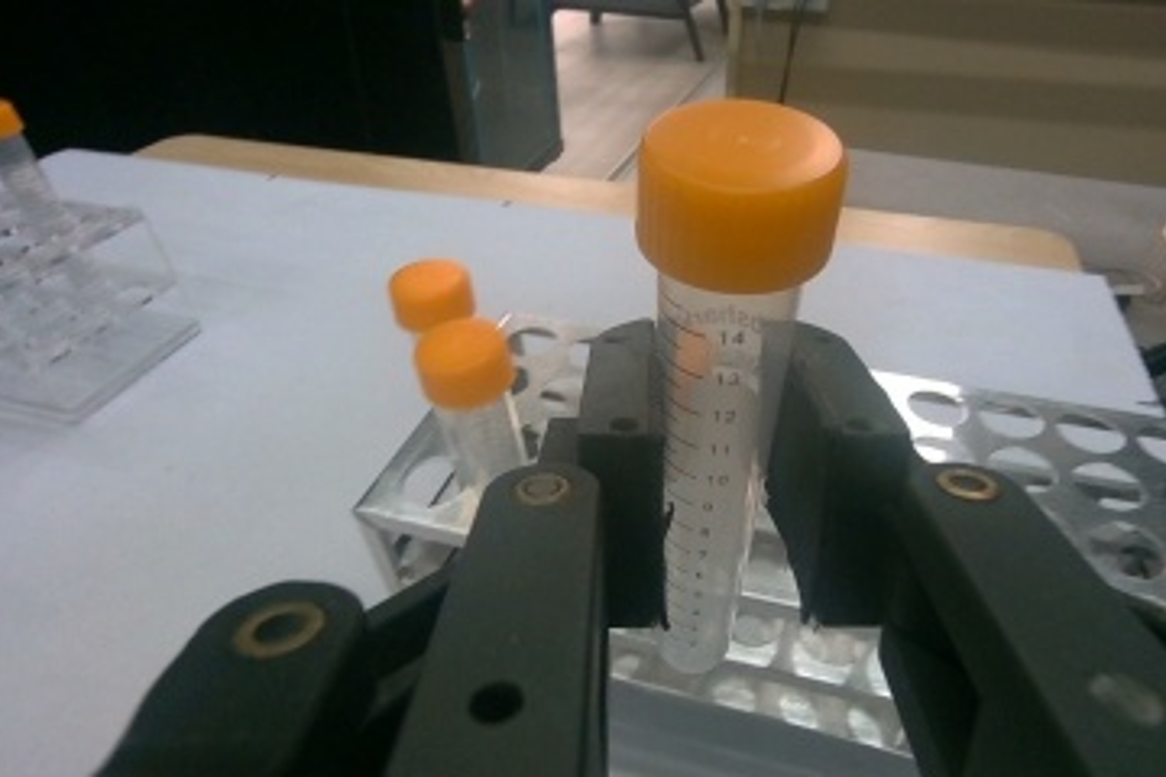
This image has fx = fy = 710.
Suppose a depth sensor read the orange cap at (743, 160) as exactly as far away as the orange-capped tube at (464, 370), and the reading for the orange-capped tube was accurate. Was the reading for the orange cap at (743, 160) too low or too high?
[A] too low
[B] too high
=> B
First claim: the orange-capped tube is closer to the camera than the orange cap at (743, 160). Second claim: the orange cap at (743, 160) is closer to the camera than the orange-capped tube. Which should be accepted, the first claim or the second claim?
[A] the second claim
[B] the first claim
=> A
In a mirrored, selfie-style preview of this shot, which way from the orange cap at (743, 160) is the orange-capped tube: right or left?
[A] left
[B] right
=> B
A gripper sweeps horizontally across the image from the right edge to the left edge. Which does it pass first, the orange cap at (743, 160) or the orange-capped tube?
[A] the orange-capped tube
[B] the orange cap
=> B
